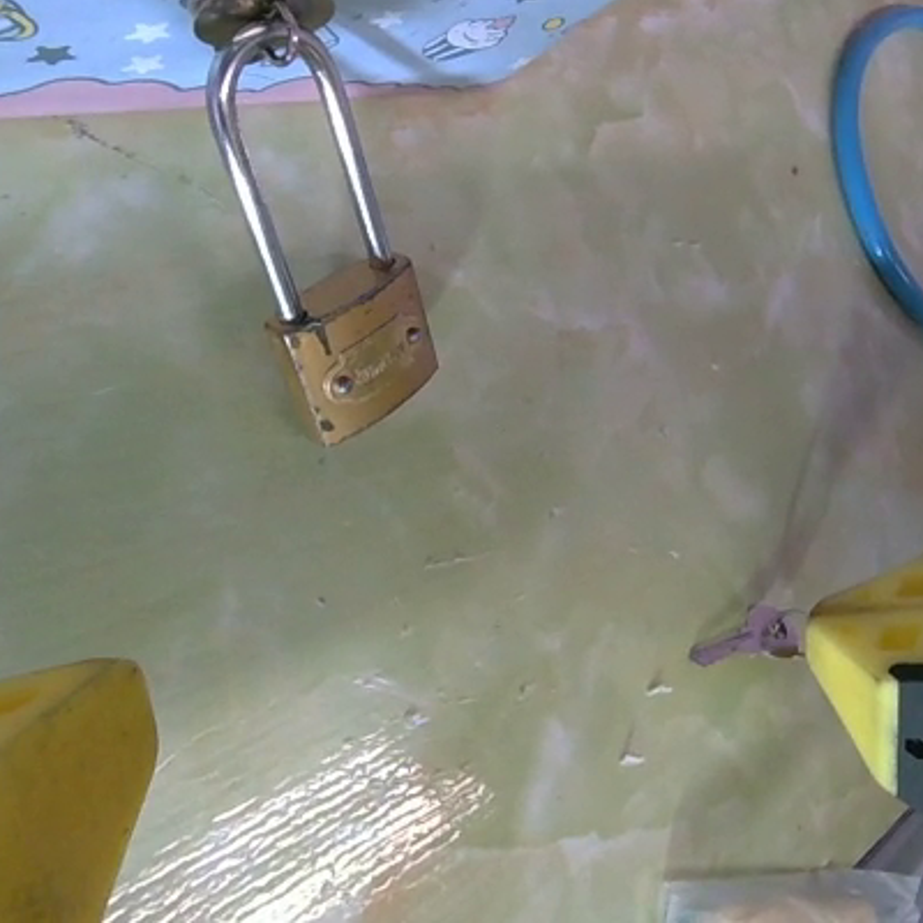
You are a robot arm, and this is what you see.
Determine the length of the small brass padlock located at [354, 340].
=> 7.2 centimeters
